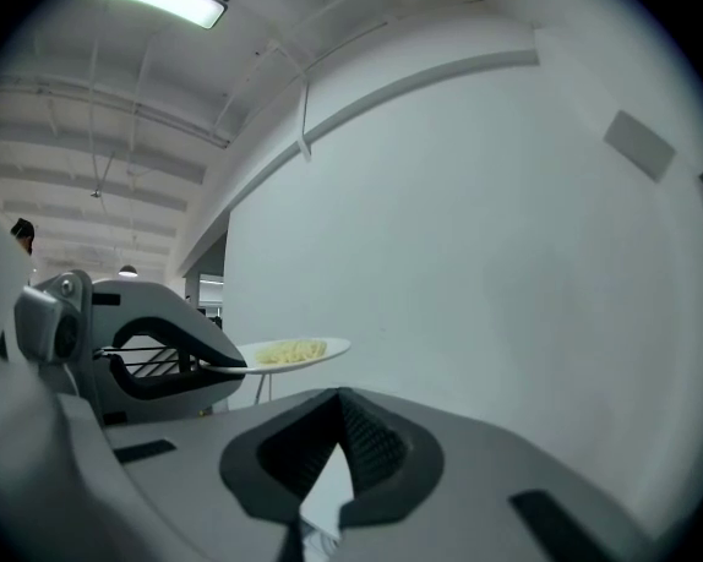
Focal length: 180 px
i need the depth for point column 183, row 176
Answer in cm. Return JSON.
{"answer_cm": 229.7}

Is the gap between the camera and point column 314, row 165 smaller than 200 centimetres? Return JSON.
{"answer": true}

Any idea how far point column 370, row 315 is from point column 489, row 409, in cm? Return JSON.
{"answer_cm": 45.2}

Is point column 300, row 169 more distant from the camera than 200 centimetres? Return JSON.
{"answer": false}

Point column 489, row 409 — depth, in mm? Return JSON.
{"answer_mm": 370}

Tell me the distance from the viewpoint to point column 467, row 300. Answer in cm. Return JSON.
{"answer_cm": 45.7}

